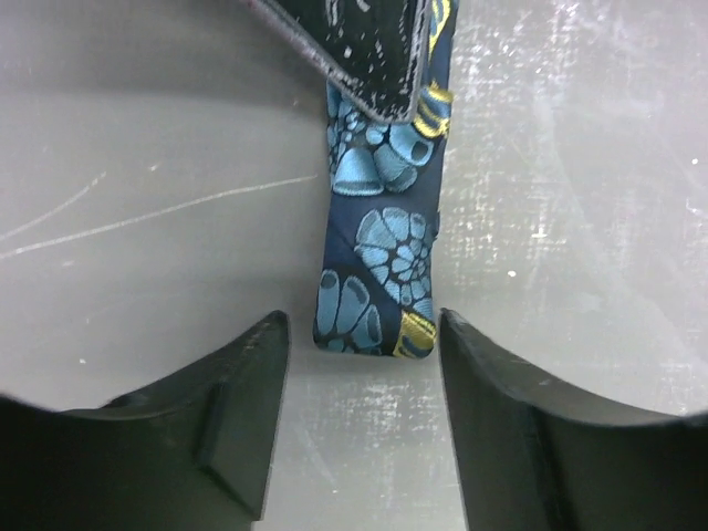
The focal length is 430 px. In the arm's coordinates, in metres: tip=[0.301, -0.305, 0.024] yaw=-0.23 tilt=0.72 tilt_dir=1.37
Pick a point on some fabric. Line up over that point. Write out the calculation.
Fabric: at (374, 298)
Going straight down, the gripper lands at: (362, 321)
Gap right in the picture ≈ 0.004 m
Gap up in the picture ≈ 0.010 m
Picture right, in the arm's axes = (cos(yaw), sin(yaw)) = (cos(-0.23), sin(-0.23)) = (0.974, -0.228)
Picture up, in the arm's axes = (-sin(yaw), cos(yaw)) = (0.228, 0.974)
Move = gap right × picture right + gap up × picture up = 0.004 × (0.974, -0.228) + 0.010 × (0.228, 0.974) = (0.006, 0.009) m
Target = tip + move = (0.301, -0.305) + (0.006, 0.009) = (0.307, -0.296) m
Length of the move = √(0.006² + 0.009²) = 0.011 m
Lined up already (within 0.02 m)? 0.011 < 0.02, so yes
